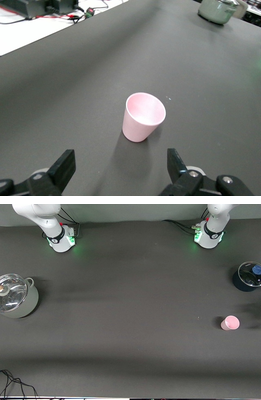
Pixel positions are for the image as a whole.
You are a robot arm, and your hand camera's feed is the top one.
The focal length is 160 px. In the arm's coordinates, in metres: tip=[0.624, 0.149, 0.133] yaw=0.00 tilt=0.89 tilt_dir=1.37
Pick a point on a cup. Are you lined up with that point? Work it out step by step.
Cup: pixel (143, 117)
Spot straight below the gripper: (107, 192)
Error right in the picture ≈ 0.058 m
Error up in the picture ≈ 0.133 m
Picture right, in the arm's axes = (cos(yaw), sin(yaw)) = (cos(0.00), sin(0.00)) = (1.000, 0.000)
Picture up, in the arm's axes = (-sin(yaw), cos(yaw)) = (0.000, 1.000)
Move = error right * picture right + error up * picture up = 0.058 * (1.000, 0.000) + 0.133 * (0.000, 1.000) = (0.058, 0.133) m
Target = tip + move = (0.624, 0.149) + (0.058, 0.133) = (0.682, 0.282) m
Distance to move = sqrt(0.058^2 + 0.133^2) = 0.145 m
Lined up (within 0.02 m)? 0.145 >= 0.02, so no
